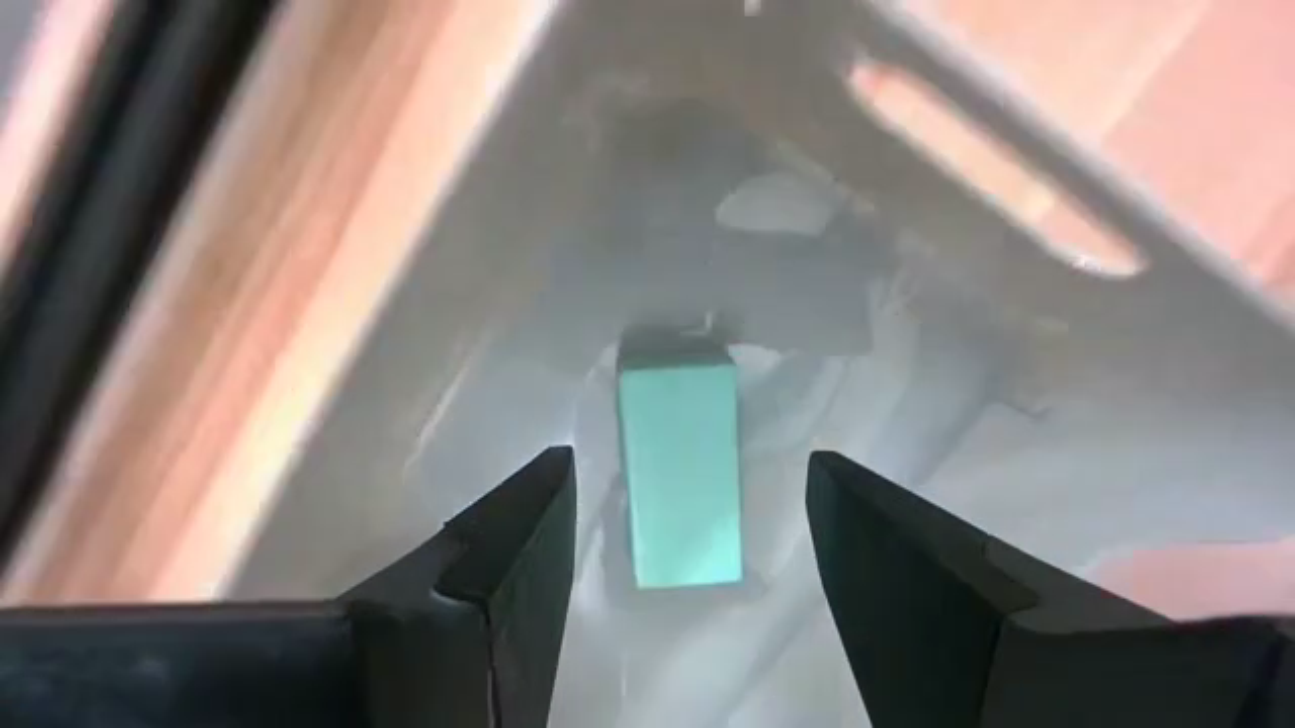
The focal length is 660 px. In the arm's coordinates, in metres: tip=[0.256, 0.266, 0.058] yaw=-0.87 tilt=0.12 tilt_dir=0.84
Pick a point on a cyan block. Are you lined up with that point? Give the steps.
Cyan block: at (678, 486)
Going straight down, the gripper lands at: (697, 396)
Error right in the image ≈ -0.004 m
Error up in the image ≈ -0.024 m
Image right, in the arm's axes = (cos(yaw), sin(yaw)) = (cos(-0.87), sin(-0.87)) = (0.645, -0.764)
Image up, in the arm's axes = (-sin(yaw), cos(yaw)) = (0.764, 0.645)
Move = error right · image right + error up · image up = -0.004 · (0.645, -0.764) + (-0.024) · (0.764, 0.645) = (-0.021, -0.012) m
Target = tip + move = (0.256, 0.266) + (-0.021, -0.012) = (0.235, 0.254) m
Distance to move = √((-0.021)² + (-0.012)²) = 0.024 m
Lined up (within 0.02 m)? 0.024 ≥ 0.02, so no
